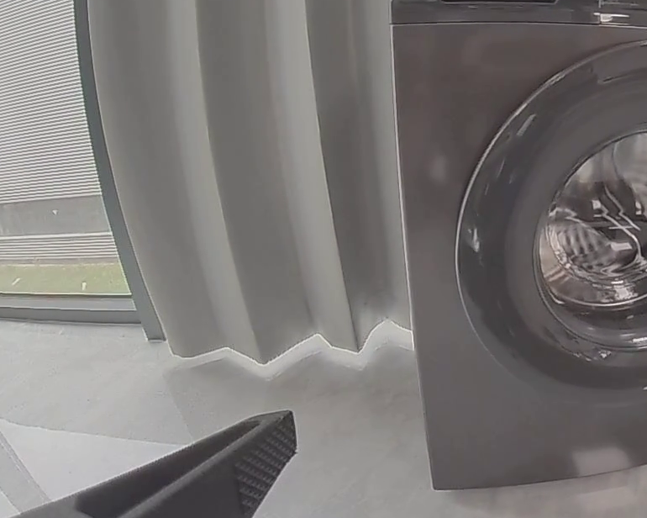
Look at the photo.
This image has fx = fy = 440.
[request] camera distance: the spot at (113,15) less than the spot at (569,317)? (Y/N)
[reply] N
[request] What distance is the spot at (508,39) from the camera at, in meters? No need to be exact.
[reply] It's 0.37 metres away.
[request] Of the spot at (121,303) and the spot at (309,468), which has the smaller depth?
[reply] That's the spot at (309,468).
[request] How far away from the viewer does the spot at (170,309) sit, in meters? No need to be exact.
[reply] 1.12 metres or so.
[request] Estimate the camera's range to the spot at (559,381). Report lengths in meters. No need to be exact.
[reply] Around 0.49 metres.
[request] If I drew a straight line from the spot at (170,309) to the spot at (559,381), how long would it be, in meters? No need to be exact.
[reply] Approximately 0.91 metres.
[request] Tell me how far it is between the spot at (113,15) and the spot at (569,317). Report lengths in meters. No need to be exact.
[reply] I get 1.01 metres.
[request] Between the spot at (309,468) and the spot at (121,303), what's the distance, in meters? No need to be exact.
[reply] Roughly 0.91 metres.
